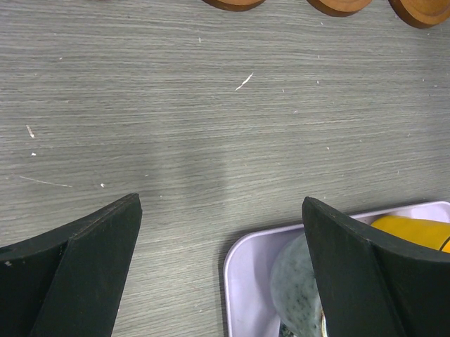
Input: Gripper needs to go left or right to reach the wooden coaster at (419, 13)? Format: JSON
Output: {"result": "right"}
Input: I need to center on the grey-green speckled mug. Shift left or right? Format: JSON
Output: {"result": "right"}
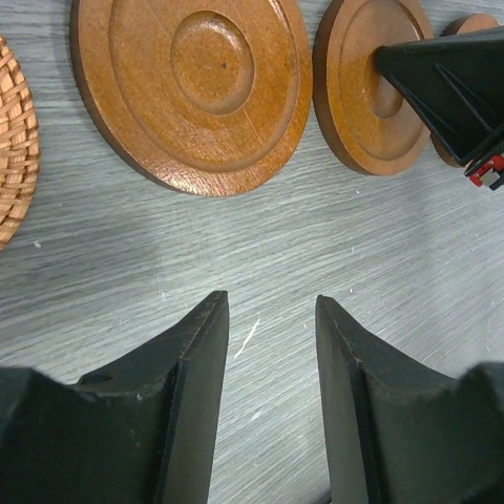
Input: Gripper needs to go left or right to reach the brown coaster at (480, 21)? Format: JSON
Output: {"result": "right"}
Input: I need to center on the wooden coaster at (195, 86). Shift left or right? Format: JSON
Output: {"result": "left"}
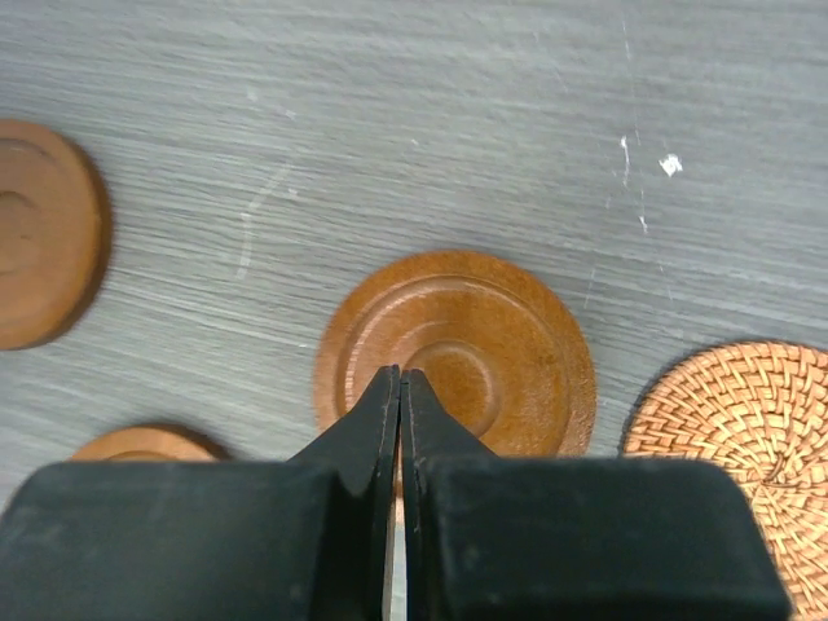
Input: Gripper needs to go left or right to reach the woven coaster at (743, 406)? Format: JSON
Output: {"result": "right"}
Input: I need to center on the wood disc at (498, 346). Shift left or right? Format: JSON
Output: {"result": "right"}
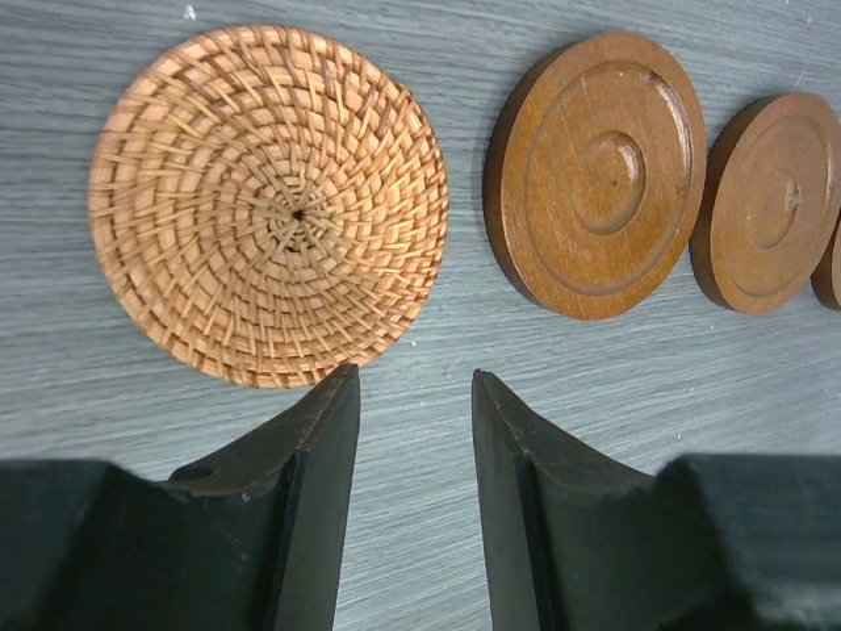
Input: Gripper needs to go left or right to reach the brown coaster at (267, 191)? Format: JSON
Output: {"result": "left"}
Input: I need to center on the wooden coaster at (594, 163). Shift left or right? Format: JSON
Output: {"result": "right"}
